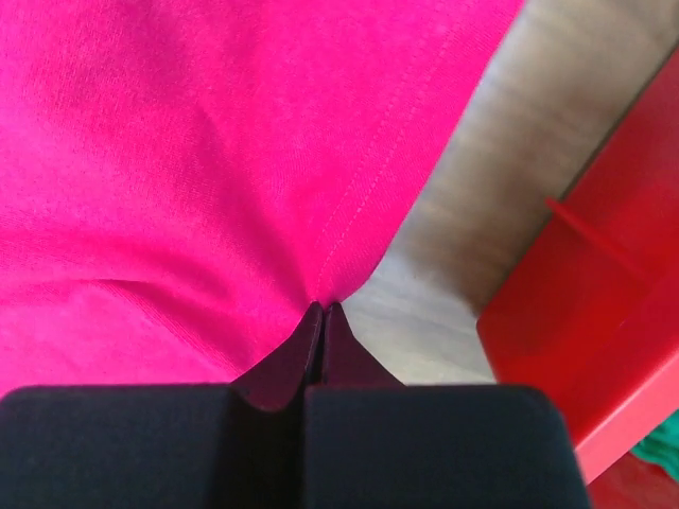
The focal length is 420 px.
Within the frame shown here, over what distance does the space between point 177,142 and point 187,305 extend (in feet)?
0.196

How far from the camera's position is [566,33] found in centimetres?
11.9

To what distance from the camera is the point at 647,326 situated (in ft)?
0.275

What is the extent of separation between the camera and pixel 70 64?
0.368ft

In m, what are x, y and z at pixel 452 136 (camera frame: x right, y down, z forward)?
(0.035, -0.038, 0.132)

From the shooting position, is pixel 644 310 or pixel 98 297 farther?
pixel 98 297

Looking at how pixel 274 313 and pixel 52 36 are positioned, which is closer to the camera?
pixel 52 36

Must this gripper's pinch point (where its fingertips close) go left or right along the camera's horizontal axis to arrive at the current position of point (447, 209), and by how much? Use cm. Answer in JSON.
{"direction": "right", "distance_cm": 4.2}

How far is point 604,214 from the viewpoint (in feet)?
0.389

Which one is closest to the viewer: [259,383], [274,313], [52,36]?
[259,383]

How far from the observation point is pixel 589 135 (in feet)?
0.440

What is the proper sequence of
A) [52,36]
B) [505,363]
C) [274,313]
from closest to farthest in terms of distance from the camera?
[52,36], [505,363], [274,313]

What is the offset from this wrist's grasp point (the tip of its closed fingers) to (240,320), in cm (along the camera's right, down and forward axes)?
(-3.3, 0.5, 0.9)

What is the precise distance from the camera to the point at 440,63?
0.389 feet

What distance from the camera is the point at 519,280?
149mm

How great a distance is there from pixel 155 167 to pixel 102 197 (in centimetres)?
2.1

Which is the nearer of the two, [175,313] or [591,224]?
[591,224]

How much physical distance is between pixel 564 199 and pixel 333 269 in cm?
8.2

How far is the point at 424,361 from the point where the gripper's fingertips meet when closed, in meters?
0.059

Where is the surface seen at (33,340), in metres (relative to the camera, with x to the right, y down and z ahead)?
(-0.116, 0.032, 0.155)

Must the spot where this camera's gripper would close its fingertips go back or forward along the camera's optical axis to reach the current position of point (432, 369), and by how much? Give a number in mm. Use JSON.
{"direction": "forward", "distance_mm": 35}

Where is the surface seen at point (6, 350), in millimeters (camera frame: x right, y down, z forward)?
(-127, 35, 156)

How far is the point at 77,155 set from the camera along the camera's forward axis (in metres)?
0.122

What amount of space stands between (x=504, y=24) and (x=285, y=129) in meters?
0.068

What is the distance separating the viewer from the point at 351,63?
11.8cm

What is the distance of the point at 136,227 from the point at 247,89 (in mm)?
58

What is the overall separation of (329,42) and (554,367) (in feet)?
0.356
